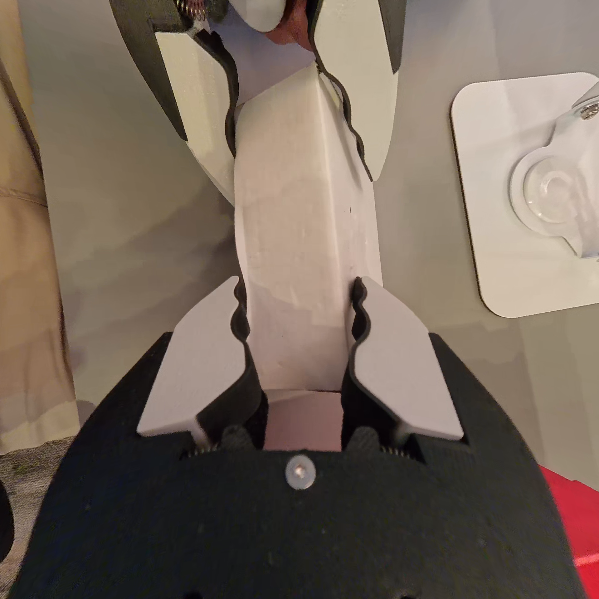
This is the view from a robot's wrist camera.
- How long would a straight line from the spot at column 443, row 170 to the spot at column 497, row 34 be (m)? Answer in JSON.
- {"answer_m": 0.15}
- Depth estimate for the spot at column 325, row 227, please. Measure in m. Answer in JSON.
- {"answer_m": 0.11}
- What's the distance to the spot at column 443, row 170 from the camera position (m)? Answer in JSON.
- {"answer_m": 0.24}
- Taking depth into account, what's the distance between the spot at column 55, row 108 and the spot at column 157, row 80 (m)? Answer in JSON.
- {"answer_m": 0.19}
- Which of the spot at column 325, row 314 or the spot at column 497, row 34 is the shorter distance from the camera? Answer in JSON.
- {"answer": "spot at column 325, row 314"}
